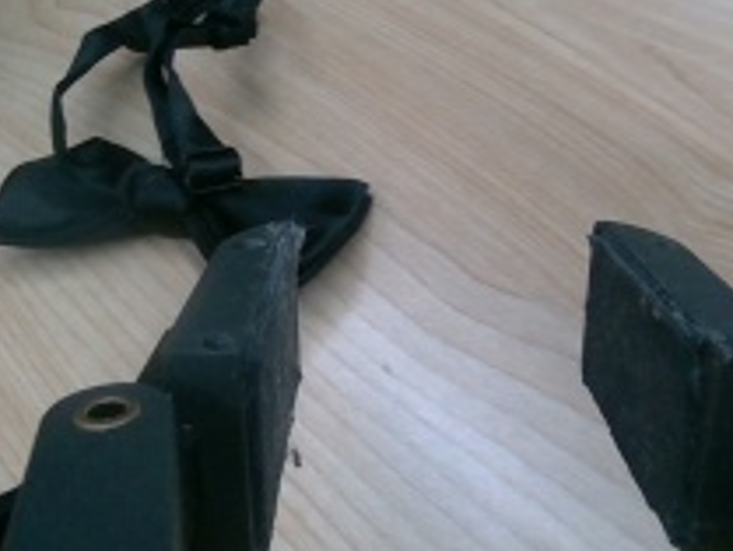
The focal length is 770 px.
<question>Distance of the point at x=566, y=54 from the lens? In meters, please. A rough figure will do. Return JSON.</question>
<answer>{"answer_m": 0.23}</answer>
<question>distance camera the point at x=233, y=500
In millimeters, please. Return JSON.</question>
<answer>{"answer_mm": 76}</answer>
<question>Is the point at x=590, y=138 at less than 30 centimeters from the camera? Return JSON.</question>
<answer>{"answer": true}</answer>
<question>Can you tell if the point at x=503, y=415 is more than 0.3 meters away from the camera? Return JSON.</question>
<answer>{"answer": false}</answer>
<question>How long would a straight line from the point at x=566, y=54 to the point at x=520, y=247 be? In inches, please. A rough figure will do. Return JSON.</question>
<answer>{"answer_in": 3}</answer>
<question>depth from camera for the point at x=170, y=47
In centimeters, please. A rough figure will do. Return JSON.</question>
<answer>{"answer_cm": 21}</answer>
